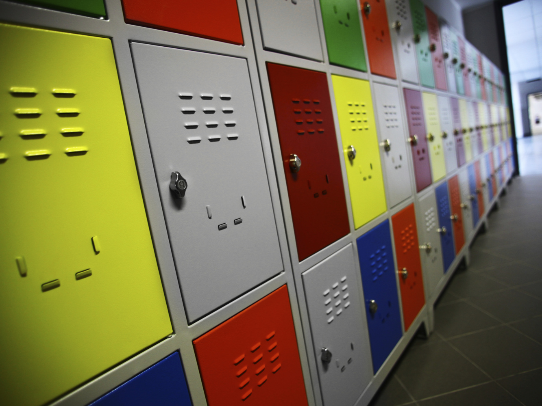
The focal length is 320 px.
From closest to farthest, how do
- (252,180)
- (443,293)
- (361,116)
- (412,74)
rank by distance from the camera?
(252,180) → (361,116) → (412,74) → (443,293)

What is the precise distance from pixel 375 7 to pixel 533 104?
112 feet

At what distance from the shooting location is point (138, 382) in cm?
72

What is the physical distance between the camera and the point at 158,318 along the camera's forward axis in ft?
2.51

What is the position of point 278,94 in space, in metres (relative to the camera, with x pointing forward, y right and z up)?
(1.14, 0.03, 0.38)

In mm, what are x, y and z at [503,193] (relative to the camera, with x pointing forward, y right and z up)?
(5954, 4271, 169)

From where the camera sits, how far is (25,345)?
57cm

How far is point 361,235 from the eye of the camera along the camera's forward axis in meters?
1.54

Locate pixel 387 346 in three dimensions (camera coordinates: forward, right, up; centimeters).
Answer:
(172, 61, -76)

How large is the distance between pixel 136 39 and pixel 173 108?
171 millimetres

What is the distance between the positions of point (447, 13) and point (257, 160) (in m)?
6.64

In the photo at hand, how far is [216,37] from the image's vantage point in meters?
0.95

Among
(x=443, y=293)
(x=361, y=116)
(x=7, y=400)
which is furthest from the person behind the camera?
(x=443, y=293)

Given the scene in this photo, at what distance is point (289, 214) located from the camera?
3.75ft

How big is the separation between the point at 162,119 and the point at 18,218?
1.21ft

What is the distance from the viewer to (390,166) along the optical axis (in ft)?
6.05

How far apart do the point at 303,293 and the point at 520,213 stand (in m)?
4.72

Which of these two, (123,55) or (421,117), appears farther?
(421,117)

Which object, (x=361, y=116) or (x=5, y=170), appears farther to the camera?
(x=361, y=116)

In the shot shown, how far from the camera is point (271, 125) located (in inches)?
43.4

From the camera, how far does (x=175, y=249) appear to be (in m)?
0.80

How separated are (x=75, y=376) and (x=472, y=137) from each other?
426cm

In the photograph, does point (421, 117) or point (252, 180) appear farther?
point (421, 117)
